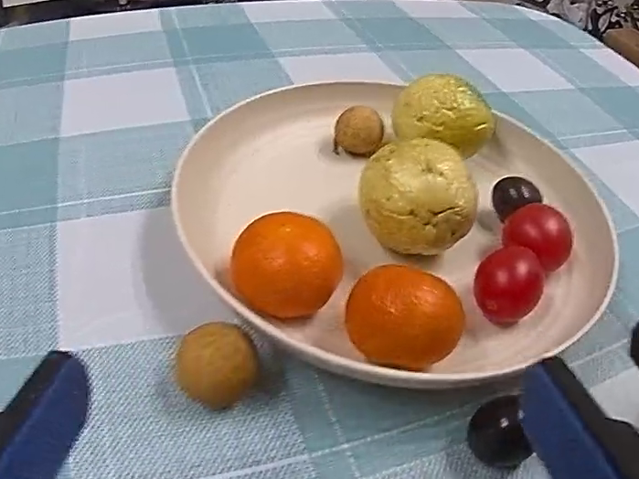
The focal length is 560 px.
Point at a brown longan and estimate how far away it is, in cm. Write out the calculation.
Pixel: (218, 363)
Opposite edges: (174, 365), (260, 365)
Apparent size = 260 - 174 = 86 px
True size ~ 3.1 cm
Depth = focal length * true size / apparent size = 560 * 3.1 / 86 = 20.2 cm
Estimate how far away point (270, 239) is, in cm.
22.0
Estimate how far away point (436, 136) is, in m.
0.276
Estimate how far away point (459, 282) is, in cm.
25.6
